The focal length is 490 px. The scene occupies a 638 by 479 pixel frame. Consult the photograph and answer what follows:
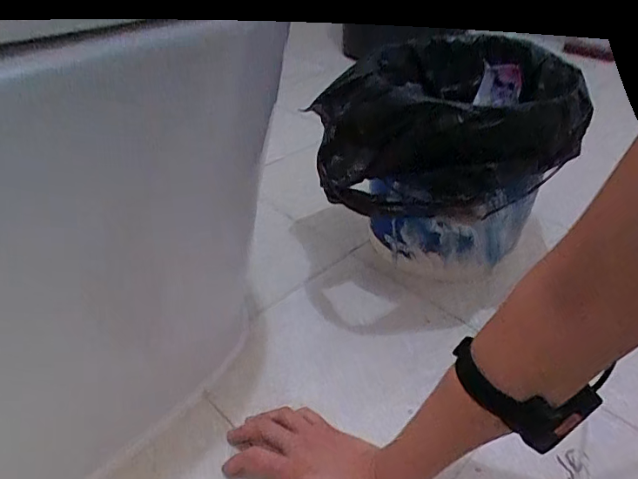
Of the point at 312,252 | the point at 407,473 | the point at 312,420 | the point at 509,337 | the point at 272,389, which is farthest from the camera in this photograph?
the point at 312,252

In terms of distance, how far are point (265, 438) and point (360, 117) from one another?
39.2cm

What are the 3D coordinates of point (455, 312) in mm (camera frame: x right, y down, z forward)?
(180, 96, 649)

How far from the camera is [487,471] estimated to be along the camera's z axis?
0.48 m

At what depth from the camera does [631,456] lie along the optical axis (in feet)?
1.64

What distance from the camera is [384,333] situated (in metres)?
0.63

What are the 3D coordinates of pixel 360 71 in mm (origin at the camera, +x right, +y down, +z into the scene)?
(60, -239, 704)

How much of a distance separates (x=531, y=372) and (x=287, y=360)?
1.016 ft

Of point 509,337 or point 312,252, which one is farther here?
point 312,252

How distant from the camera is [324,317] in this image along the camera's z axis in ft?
2.15

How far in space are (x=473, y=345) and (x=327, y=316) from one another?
0.933 feet

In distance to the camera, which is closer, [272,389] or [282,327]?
[272,389]

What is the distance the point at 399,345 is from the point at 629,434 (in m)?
0.26

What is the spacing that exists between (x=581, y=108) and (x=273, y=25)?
37.7 cm

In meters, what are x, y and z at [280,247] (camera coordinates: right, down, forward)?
(-0.059, 0.013, 0.766)

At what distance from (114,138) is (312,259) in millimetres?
436

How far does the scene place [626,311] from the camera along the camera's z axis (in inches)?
13.13

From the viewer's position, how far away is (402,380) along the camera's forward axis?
57.7 cm

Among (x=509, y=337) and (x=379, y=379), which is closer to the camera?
(x=509, y=337)

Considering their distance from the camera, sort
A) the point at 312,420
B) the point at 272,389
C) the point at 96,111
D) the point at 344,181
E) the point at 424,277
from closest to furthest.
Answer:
the point at 96,111, the point at 312,420, the point at 272,389, the point at 344,181, the point at 424,277

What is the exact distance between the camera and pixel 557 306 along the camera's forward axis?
0.35 metres

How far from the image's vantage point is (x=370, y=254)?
76.5cm

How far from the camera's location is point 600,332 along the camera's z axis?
34.2cm
